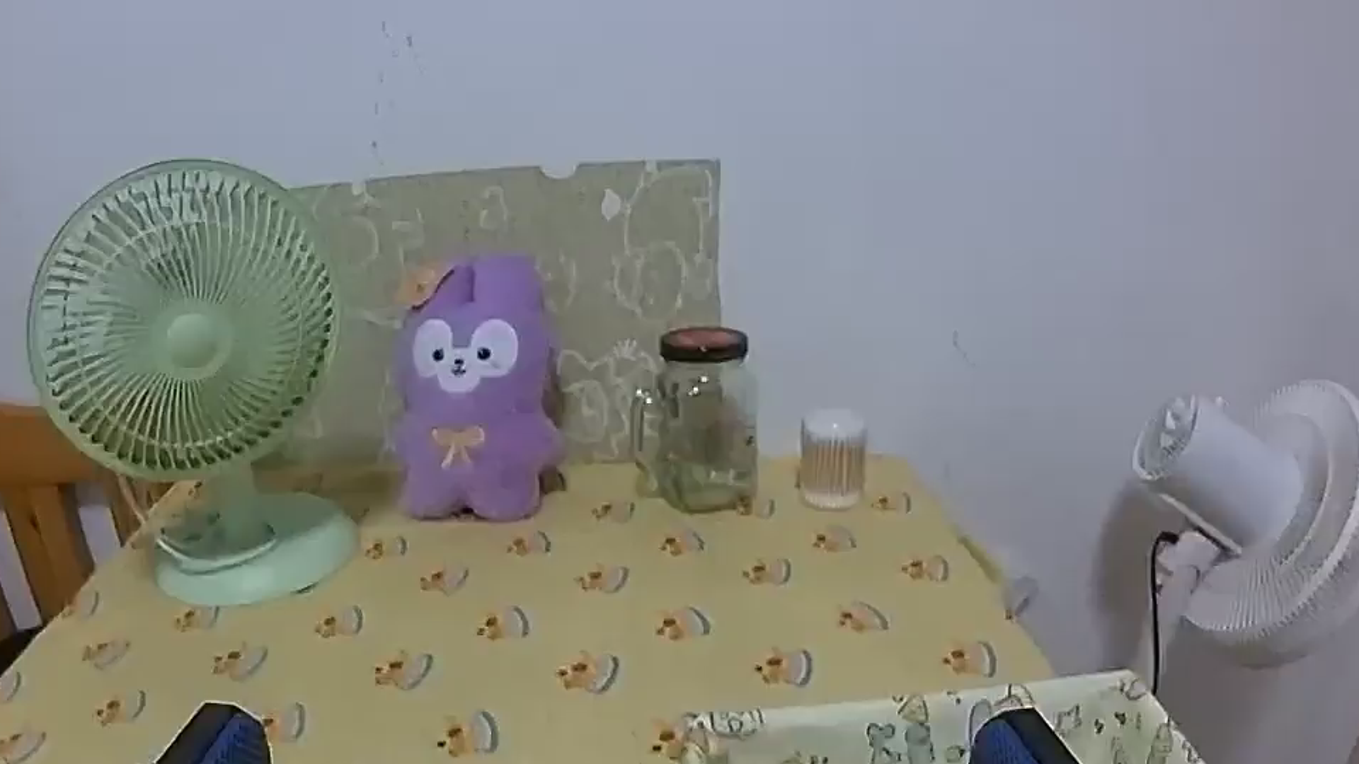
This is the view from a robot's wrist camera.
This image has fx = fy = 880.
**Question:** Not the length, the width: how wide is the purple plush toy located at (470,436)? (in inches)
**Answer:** 4.9 in

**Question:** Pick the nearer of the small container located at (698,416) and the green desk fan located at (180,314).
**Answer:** The green desk fan

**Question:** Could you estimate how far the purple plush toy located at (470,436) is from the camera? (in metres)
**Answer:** 0.697 m

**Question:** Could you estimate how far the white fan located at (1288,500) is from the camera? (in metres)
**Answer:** 0.625 m

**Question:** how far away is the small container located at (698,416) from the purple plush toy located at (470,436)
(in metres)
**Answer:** 0.183 m

